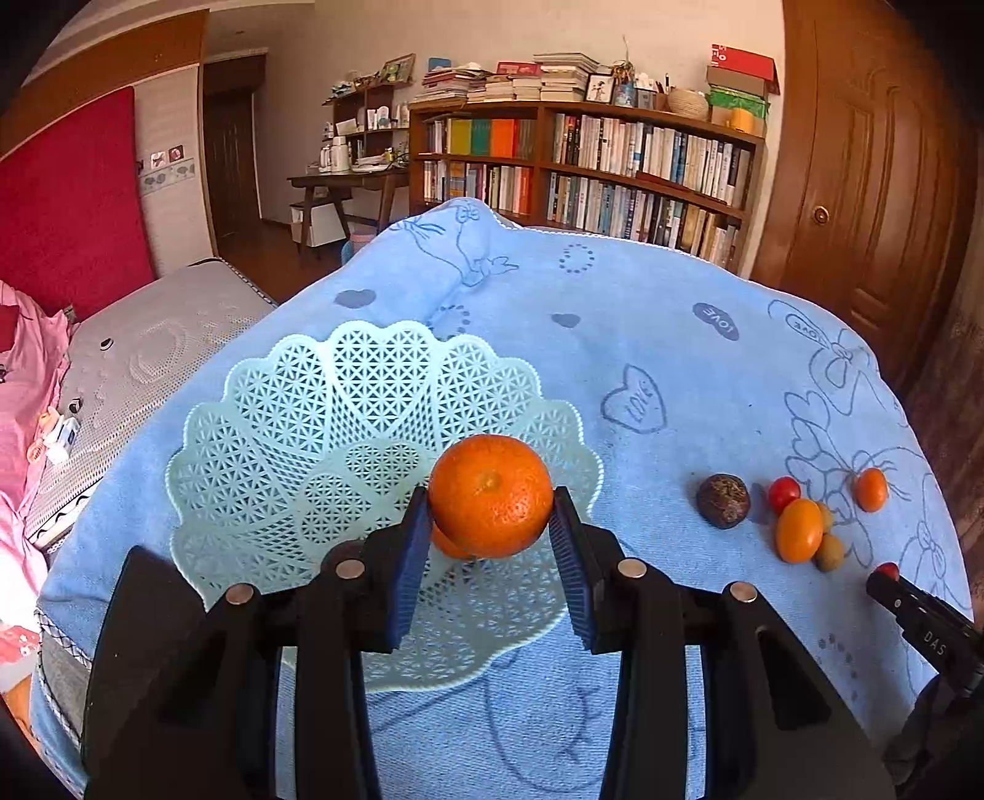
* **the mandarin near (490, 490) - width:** 3.6 cm
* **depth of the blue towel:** 32.5 cm
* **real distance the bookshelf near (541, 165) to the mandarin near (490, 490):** 152.5 cm
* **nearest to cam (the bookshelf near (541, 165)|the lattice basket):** the lattice basket
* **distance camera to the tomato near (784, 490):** 20.2 cm
